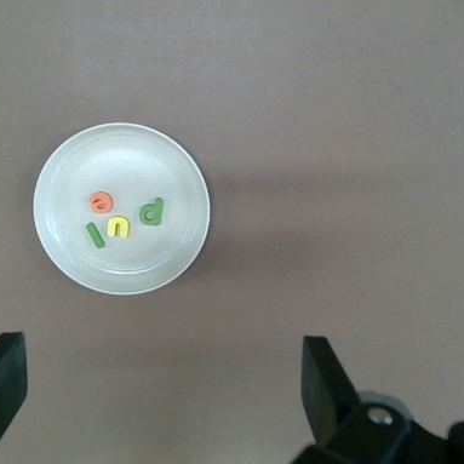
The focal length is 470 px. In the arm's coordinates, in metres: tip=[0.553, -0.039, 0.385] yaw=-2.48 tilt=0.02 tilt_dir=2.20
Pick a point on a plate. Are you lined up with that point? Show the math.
Plate: at (121, 198)
Spot straight below the gripper: (186, 183)
Offset right in the picture ≈ -0.076 m
Offset up in the picture ≈ -0.017 m
Picture right, in the arm's axes = (cos(yaw), sin(yaw)) = (cos(-2.48), sin(-2.48)) = (-0.789, -0.614)
Picture up, in the arm's axes = (-sin(yaw), cos(yaw)) = (0.614, -0.789)
Move = offset right · picture right + offset up · picture up = -0.076 · (-0.789, -0.614) + (-0.017) · (0.614, -0.789) = (0.050, 0.060) m
Target = tip + move = (0.553, -0.039) + (0.050, 0.060) = (0.603, 0.021) m
Distance to move = √(0.050² + 0.060²) = 0.078 m
Lined up (within 0.02 m)? 0.078 ≥ 0.02, so no
